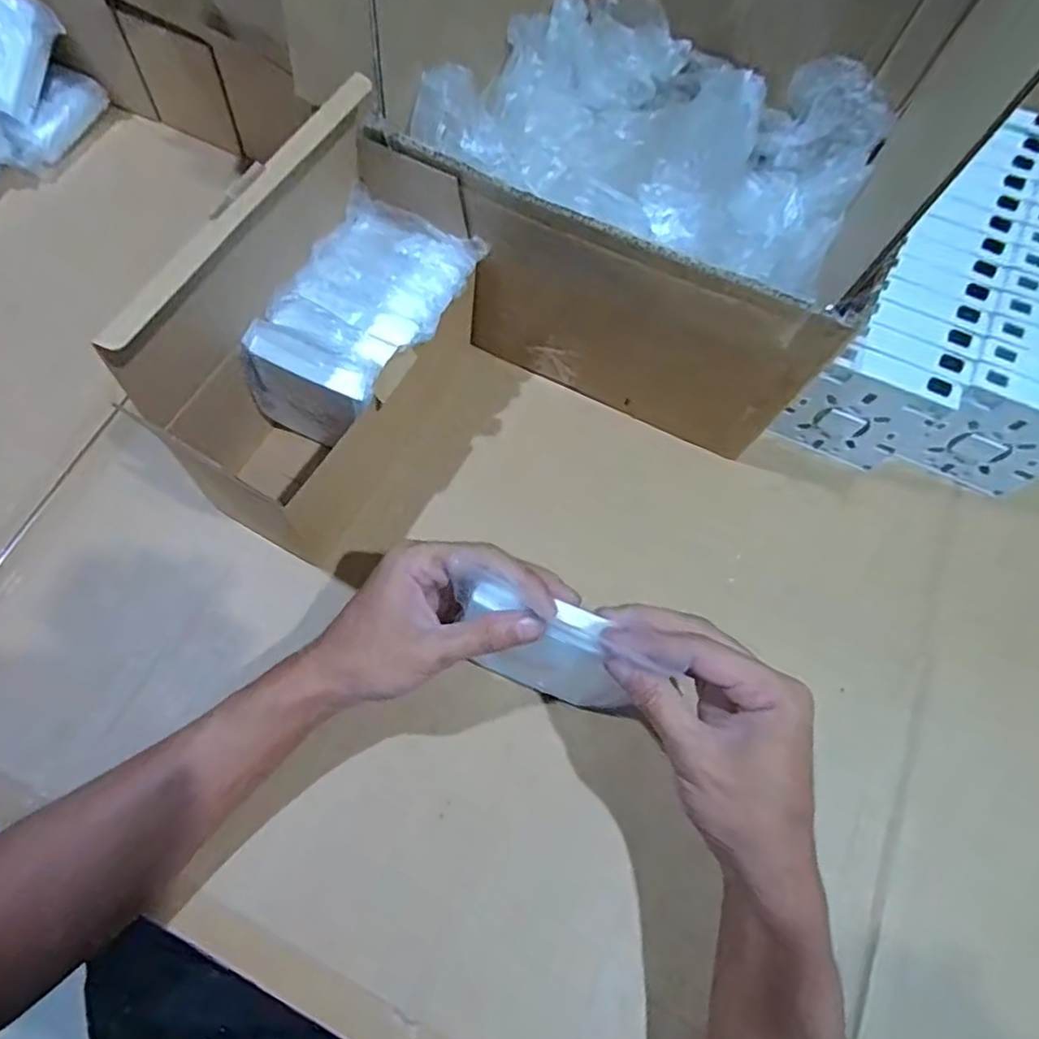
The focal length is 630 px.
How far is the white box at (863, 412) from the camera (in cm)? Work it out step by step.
Opposite edges: (807, 385), (943, 449)
Real size ≈ 10.2 cm
Apparent size = √((943 − 807)² + (449 − 385)²) = 150 px
Distance = focal length × real size / apparent size = 630 × 10.2 / 150 = 42.8 cm
